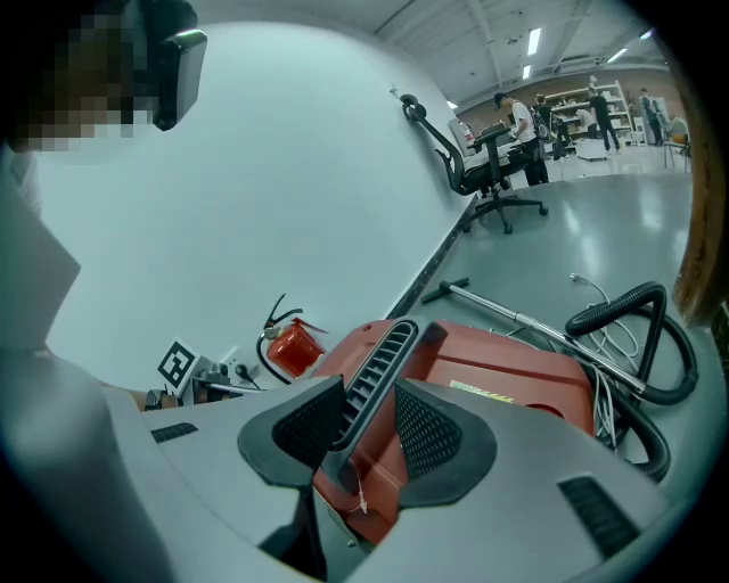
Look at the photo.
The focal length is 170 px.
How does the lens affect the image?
The image has strong fisheye distortion with dark, curved corners.
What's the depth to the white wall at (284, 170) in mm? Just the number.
497
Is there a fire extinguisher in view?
Yes, a red fire extinguisher is by the wall.
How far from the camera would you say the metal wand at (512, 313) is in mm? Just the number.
456
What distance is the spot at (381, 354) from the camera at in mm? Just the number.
129
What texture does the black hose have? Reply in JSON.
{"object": "black hose", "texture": "ribbed"}
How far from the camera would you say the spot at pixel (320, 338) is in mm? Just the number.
590
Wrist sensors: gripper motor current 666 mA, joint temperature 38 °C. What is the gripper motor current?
666 mA
